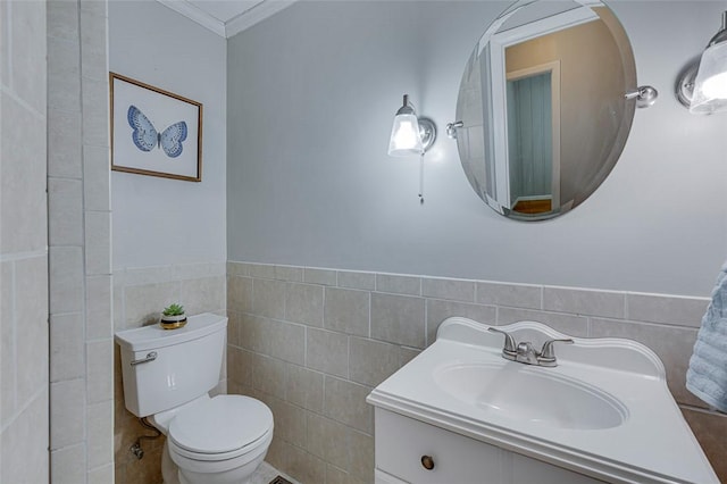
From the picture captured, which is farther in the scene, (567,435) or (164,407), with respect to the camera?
(164,407)

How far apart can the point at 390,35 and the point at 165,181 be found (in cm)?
128

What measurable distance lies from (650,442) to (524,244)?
62cm

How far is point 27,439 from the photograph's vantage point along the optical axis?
14.0 inches

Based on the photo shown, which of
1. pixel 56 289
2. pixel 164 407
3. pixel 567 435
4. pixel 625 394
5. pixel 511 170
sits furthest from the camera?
pixel 164 407

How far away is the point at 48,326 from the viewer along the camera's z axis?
17.2 inches

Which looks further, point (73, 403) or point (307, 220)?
point (307, 220)

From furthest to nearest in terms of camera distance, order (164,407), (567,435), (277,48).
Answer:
(277,48) → (164,407) → (567,435)

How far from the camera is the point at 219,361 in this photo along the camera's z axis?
1767mm

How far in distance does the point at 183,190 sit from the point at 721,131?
211 centimetres

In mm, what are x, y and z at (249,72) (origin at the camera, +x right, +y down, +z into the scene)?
(-639, -951, 1939)

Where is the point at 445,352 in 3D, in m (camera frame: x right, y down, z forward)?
(0.27, 0.37, 1.15)

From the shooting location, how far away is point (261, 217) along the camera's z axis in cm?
189

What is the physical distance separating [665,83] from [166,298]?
6.96ft

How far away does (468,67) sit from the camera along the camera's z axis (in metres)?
1.25

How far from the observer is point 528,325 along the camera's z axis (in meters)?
1.13

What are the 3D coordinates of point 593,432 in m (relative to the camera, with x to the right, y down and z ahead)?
(0.48, 0.39, 0.72)

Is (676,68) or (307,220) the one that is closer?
(676,68)

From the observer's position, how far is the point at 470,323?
1224mm

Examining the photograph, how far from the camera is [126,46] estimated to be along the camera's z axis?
1.59 m

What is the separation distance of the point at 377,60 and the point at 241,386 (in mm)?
1826

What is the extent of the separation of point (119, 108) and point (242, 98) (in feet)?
2.02

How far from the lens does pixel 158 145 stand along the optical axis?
67.6 inches
